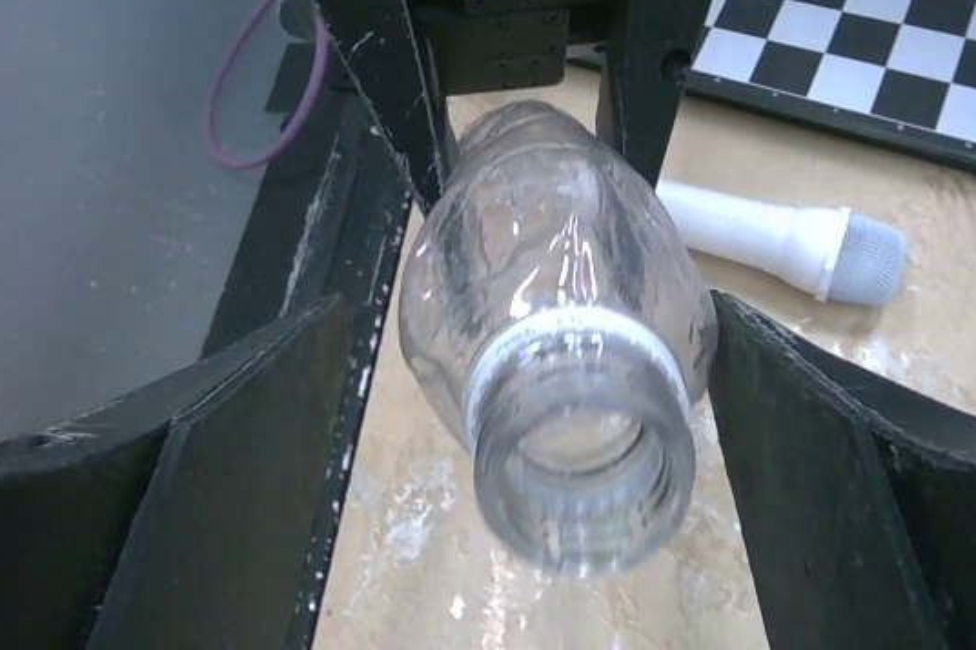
If we keep only the pixel columns to the left of the white microphone's center, is the labelled bottle at [559, 314]'s center kept?
A. yes
B. no
A.
Facing the camera, which way do I nudge the labelled bottle at [559, 314] so it gets nearer the white microphone, my left or right?
A. right
B. left
B.
A rope from the camera is just long enough to reach the labelled bottle at [559, 314]. Would it reach the white microphone too?
A. no
B. yes
A.
A gripper starting at the camera moves straight at a fixed speed. Which of the labelled bottle at [559, 314] or the white microphone takes less time to reach?
A. the labelled bottle
B. the white microphone
A.
